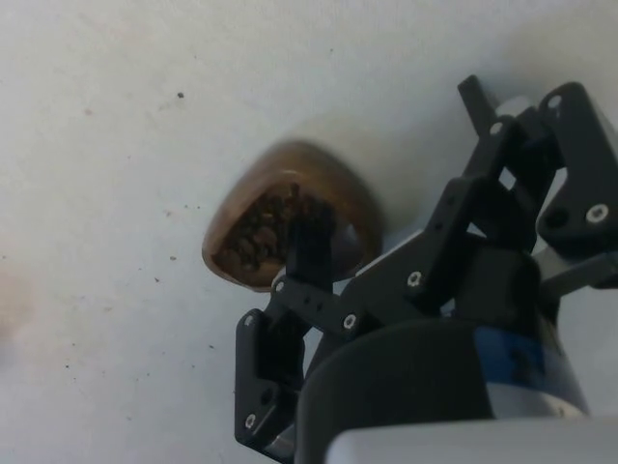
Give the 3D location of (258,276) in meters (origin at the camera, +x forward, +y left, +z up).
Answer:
(0.304, 0.027, -0.018)

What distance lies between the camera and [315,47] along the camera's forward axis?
23.3 cm

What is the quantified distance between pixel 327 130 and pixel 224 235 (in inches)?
2.84

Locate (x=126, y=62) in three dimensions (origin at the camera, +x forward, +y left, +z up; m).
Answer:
(0.249, 0.077, 0.076)

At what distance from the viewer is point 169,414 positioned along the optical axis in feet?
1.449

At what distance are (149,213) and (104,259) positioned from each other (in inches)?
1.98

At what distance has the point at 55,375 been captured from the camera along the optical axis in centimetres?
42.5

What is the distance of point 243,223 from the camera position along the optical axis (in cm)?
27.9

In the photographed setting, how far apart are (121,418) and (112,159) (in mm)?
248

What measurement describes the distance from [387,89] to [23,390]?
0.363 meters

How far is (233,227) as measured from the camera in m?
0.280

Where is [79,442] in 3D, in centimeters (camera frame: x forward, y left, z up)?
(49.0, 19.1, -16.5)

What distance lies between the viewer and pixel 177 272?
0.334m

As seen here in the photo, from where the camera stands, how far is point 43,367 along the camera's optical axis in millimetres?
419

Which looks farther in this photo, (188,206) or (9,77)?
(188,206)

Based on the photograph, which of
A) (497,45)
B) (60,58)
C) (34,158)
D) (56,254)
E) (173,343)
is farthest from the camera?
(173,343)

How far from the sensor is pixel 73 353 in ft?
1.321

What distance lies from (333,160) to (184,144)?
0.070 metres

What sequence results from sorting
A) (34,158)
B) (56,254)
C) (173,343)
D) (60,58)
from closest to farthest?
(60,58) < (34,158) < (56,254) < (173,343)

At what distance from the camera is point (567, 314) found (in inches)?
12.43

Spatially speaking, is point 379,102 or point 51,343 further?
point 51,343

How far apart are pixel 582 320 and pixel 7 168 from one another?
0.308 m

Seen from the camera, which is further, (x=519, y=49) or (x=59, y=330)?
(x=59, y=330)
